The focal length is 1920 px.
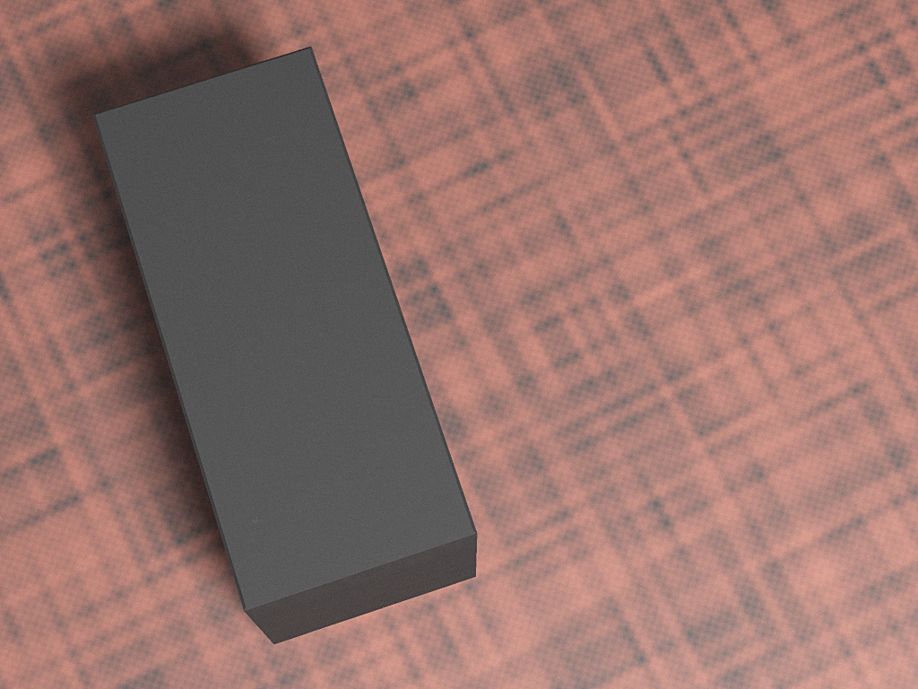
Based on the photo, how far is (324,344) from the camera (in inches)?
13.16

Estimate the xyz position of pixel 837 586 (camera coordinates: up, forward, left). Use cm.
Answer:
(-4.7, 37.6, -7.4)

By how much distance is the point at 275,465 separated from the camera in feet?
1.078

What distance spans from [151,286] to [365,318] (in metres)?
0.038

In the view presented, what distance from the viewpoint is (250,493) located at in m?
0.327

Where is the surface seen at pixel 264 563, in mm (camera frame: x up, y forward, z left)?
(-37, 324, 33)

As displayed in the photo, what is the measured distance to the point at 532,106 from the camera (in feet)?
1.320

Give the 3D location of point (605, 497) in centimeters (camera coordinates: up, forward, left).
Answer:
(-3.0, 38.1, -2.9)

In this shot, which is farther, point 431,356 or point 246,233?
point 431,356

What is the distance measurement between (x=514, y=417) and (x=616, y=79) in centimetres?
7.6

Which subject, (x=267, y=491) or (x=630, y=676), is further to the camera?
(x=630, y=676)

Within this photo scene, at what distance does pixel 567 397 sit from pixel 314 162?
0.078m

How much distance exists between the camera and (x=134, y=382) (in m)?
0.387

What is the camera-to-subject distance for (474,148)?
0.400 meters

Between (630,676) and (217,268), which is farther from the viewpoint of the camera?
(630,676)

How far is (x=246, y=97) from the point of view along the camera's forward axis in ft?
1.136

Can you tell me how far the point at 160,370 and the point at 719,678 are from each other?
0.415ft

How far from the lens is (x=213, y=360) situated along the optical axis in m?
0.333

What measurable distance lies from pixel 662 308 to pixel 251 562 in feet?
0.363

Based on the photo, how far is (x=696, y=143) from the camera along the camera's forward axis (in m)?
0.400

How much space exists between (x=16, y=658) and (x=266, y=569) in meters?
0.076
